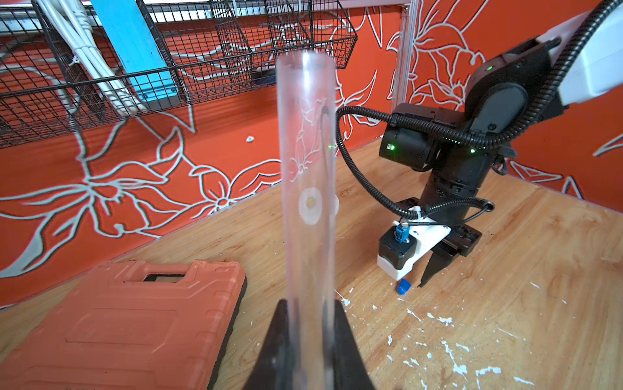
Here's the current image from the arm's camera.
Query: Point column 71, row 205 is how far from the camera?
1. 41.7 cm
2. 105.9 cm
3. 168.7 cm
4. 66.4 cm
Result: 1
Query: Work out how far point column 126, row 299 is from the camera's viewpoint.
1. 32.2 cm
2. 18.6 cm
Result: 1
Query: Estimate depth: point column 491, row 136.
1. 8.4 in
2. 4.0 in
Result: 1
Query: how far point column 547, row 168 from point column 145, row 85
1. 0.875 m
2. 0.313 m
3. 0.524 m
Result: 1
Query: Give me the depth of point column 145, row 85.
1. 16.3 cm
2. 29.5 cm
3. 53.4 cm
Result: 2
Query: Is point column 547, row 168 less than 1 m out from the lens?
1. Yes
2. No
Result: 1
